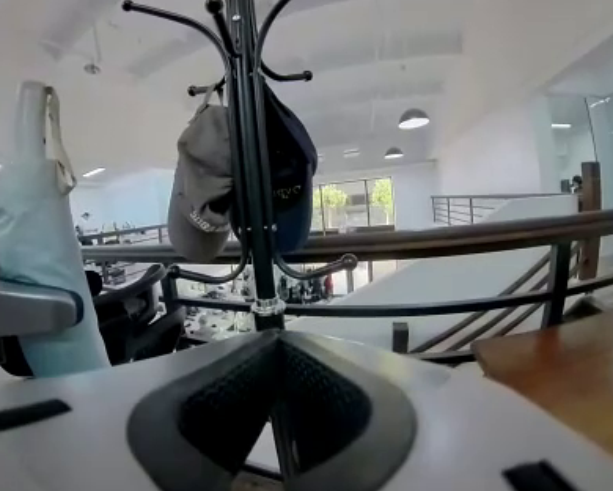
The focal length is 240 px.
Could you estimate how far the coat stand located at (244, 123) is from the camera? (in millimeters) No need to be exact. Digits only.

324

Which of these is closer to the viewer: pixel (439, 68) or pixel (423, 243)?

pixel (423, 243)

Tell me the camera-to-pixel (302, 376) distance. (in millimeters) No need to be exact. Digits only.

96

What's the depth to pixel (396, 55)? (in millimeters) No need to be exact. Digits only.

2993

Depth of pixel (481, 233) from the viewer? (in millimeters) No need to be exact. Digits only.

637

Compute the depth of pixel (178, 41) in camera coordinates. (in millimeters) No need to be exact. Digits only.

2164

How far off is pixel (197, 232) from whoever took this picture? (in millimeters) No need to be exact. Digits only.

389

